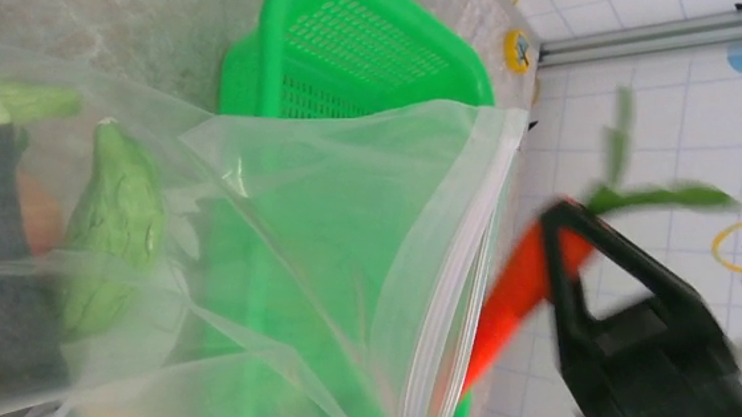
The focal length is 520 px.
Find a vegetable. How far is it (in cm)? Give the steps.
Pixel: (118, 214)
Edge pixels: (85, 335), (140, 145)
Span in pixels = √((140 − 85)² + (335 − 145)²) = 198 px
True span ≈ 11.6 cm
Depth = focal length × true span ÷ span in pixels = 520 × 11.6 ÷ 198 = 30.5 cm
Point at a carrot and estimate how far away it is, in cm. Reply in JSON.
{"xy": [523, 287], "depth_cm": 25.9}
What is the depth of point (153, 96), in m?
0.322
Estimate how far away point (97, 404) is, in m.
0.306
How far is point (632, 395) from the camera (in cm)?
23.0
